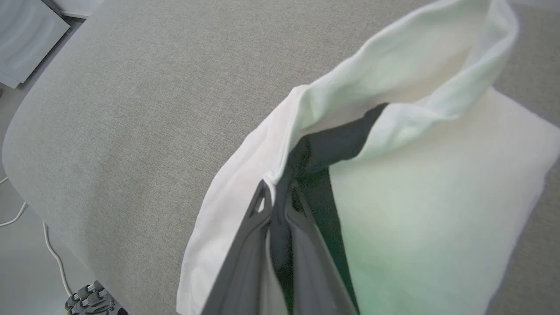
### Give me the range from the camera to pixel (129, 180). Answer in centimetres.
23.1 centimetres

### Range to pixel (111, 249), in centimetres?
22.3 centimetres

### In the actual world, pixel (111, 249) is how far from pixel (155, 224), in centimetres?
6.6 centimetres

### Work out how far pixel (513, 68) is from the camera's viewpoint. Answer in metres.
0.178 metres

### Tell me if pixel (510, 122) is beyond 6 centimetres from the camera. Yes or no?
yes

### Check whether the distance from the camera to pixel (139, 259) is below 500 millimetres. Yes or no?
yes

